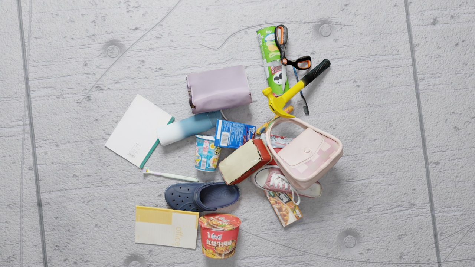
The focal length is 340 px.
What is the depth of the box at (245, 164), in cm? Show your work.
Edge pixels: (222, 176), (265, 147)
Actual size across the view ≈ 16.7 cm
Size in pixels = sqrt((265 - 222)^2 + (176 - 147)^2) = 52 px
Distance from the camera = focal length * actual size / size in pixels = 340 * 16.7 / 52 = 109.2 cm
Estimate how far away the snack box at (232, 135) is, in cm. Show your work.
Edge pixels: (215, 134), (254, 134)
Actual size across the view ≈ 12.9 cm
Size in pixels = 254 - 215 = 39 px
Distance from the camera = focal length * actual size / size in pixels = 340 * 12.9 / 39 = 112.5 cm
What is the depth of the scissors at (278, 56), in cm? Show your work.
Edge pixels: (283, 25), (278, 95)
Actual size across the view ≈ 23.0 cm
Size in pixels = sqrt((283 - 278)^2 + (95 - 25)^2) = 70 px
Distance from the camera = focal length * actual size / size in pixels = 340 * 23.0 / 70 = 111.7 cm
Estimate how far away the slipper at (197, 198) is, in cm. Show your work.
Edge pixels: (164, 197), (240, 194)
Actual size across the view ≈ 25.0 cm
Size in pixels = sqrt((240 - 164)^2 + (197 - 194)^2) = 76 px
Distance from the camera = focal length * actual size / size in pixels = 340 * 25.0 / 76 = 111.8 cm
